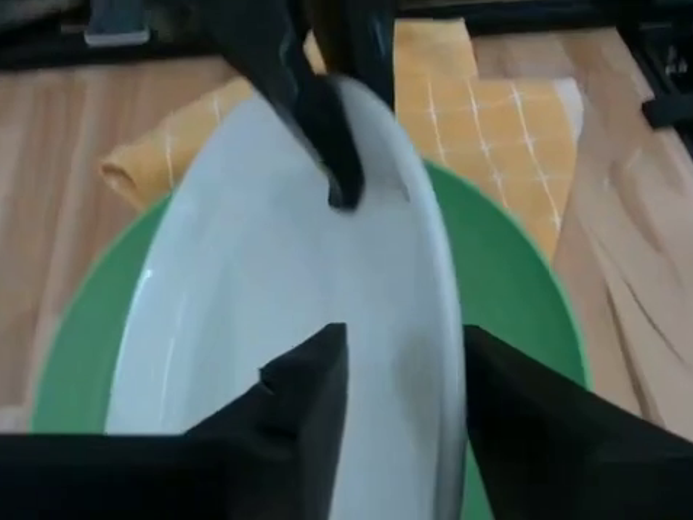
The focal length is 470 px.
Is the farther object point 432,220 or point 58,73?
point 58,73

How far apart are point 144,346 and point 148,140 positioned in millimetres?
155

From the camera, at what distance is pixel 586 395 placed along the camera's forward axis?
0.071m

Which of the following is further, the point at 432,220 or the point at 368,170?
the point at 368,170

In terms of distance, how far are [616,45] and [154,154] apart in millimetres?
393

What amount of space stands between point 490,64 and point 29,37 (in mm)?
399

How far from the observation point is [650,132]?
0.360 metres

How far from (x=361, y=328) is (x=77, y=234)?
26.6 cm

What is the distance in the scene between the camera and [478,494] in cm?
21.1

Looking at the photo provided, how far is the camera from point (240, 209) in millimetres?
198

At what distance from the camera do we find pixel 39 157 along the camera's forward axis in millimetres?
357

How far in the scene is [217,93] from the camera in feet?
1.139

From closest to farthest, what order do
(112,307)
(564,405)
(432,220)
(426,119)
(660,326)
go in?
(564,405) → (432,220) → (112,307) → (660,326) → (426,119)

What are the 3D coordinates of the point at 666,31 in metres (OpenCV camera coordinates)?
(0.287, -0.205, 0.422)

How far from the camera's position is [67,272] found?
308 mm

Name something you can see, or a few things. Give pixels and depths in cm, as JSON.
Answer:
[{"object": "light green plate", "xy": [509, 289], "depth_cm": 23.9}]

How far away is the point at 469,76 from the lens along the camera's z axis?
1.245ft

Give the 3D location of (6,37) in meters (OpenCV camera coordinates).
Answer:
(-0.297, -0.195, 0.407)
